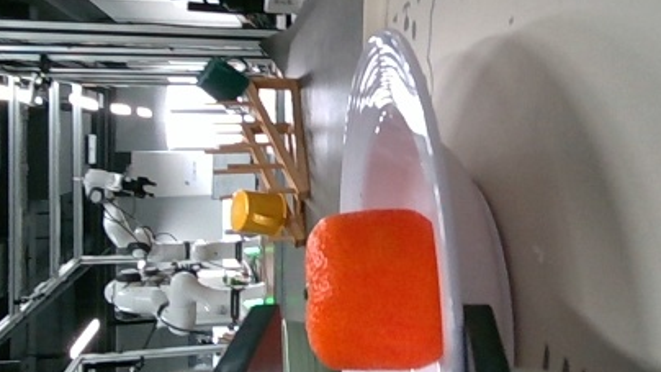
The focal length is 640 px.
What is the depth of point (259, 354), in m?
0.143
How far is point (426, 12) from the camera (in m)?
0.311
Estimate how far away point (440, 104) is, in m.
0.286
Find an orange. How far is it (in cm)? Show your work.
Position in the image: (372, 276)
Endpoints: (374, 210), (374, 369)
Size in the image = 369 − 210 = 159 px
True size ≈ 5.7 cm
Depth = focal length × true size / size in the image = 640 × 5.7 / 159 = 22.9 cm
